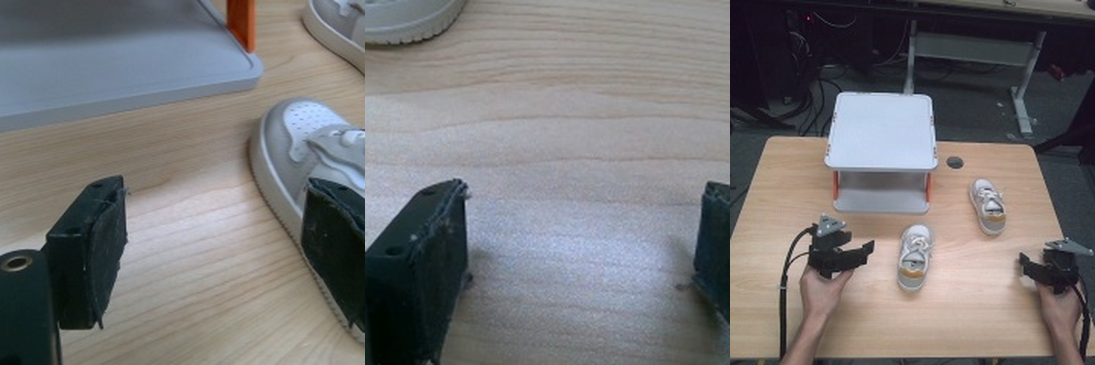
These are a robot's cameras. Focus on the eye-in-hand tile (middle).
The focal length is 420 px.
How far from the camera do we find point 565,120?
131mm

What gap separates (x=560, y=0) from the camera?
161mm

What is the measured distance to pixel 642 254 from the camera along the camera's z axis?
0.357 ft

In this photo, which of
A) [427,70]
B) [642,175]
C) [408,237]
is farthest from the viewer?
[427,70]

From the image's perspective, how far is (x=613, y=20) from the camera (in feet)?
0.51

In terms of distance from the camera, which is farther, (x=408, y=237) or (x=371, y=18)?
(x=371, y=18)

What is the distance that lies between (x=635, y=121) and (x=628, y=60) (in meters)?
0.03

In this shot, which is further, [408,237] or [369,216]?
[369,216]

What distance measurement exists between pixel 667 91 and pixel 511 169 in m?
0.06

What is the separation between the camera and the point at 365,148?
12.5 centimetres

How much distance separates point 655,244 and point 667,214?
0.033ft

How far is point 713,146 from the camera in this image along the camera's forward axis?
127mm

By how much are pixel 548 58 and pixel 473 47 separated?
0.088 feet

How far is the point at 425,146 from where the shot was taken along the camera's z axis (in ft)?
0.41

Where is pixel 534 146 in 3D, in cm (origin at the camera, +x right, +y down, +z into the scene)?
(-0.4, -1.1, 12.6)

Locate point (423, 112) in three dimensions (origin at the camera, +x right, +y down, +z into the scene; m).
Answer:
(-0.039, -0.022, 0.133)

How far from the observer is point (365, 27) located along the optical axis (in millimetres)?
135

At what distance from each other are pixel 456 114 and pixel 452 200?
56 millimetres

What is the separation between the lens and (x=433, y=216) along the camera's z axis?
76 mm

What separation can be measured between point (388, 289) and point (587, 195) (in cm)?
6.6

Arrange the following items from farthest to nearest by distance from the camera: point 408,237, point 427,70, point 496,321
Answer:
point 427,70
point 496,321
point 408,237

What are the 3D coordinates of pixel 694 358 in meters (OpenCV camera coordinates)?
(0.034, 0.041, 0.096)

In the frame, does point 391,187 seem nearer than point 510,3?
Yes
